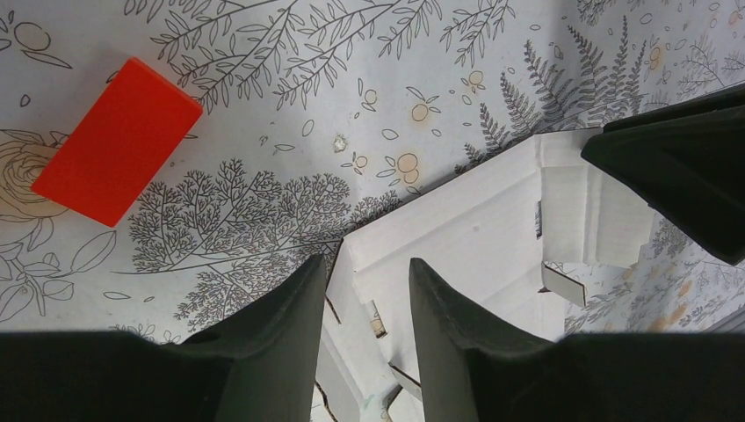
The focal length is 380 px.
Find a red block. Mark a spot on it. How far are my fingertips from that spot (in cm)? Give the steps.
Where the fingertips would meet: at (368, 262), depth ≈ 14.9 cm
Red block: at (125, 138), depth ≈ 11.7 cm
Forward = object depth − fingertip depth = 11.7 − 14.9 = -3.2 cm
Right of the fingertips ≈ -7.6 cm
Down from the fingertips ≈ -4.3 cm
Distance = √(forward² + right² + down²) = √((-3.2)² + (-7.6)² + (-4.3)²) = 9.3 cm
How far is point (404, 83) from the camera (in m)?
0.166
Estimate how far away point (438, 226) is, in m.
0.206
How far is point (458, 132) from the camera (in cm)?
18.9
